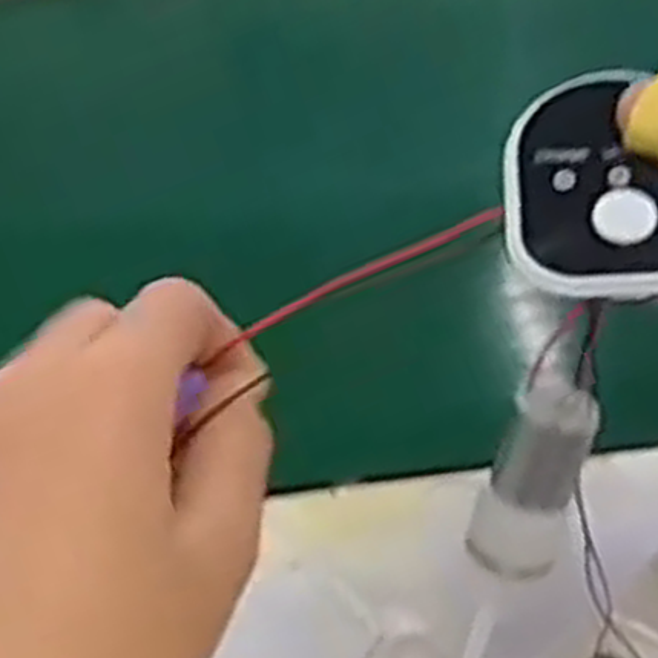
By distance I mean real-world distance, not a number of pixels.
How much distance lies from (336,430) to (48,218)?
0.38 m

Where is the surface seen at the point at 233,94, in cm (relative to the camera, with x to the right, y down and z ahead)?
(-9.5, -23.1, 120.6)

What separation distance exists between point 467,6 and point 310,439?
1.438ft

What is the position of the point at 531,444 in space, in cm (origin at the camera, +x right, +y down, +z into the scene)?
(5.6, 3.3, 34.6)

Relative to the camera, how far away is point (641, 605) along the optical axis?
0.46 m

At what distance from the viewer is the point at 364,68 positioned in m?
1.15

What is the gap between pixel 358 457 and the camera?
123.1 cm

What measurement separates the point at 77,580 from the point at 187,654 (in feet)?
0.09

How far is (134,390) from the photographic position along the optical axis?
0.25 meters

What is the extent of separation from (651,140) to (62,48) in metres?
1.02

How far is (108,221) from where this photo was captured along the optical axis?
1.28 metres

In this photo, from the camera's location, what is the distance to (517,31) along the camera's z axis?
107.0 centimetres

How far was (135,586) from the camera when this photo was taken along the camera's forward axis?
0.23 metres

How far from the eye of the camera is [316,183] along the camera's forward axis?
1.22 meters

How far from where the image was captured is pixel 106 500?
0.767 feet

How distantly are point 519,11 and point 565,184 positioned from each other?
0.82 metres

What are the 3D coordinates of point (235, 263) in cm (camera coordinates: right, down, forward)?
(-10.1, -7.0, 129.5)
